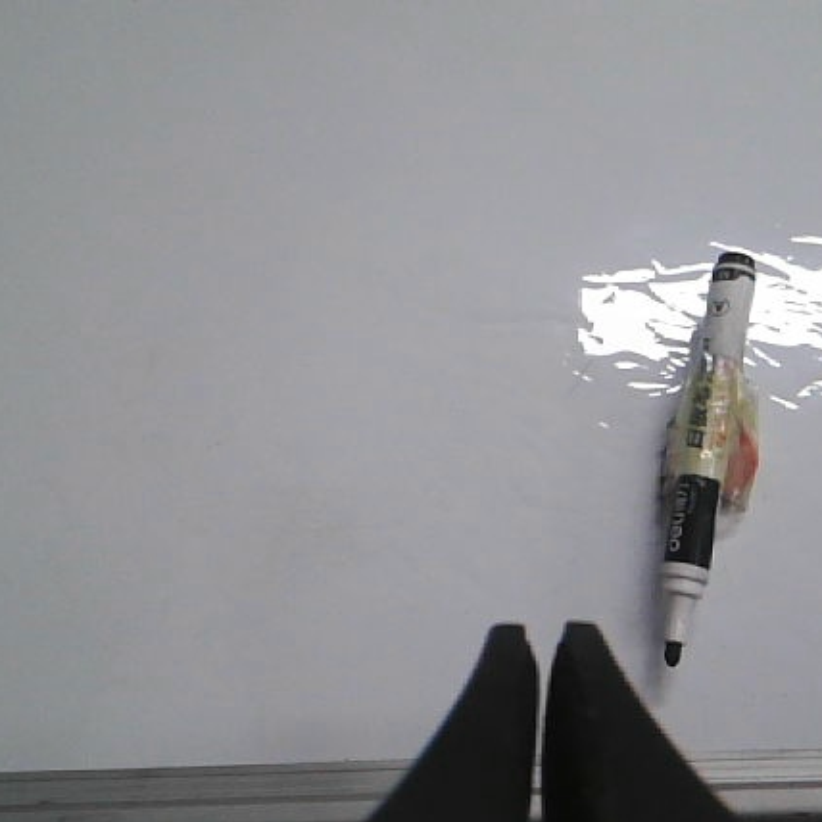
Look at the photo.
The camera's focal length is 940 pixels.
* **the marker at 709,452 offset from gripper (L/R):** Right by 5.5 cm.
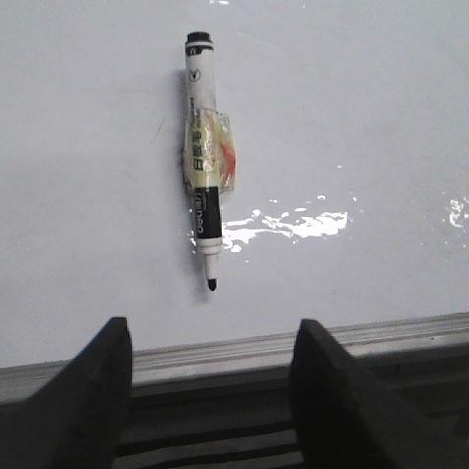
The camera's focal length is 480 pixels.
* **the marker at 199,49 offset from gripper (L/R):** Left by 0.4 cm.
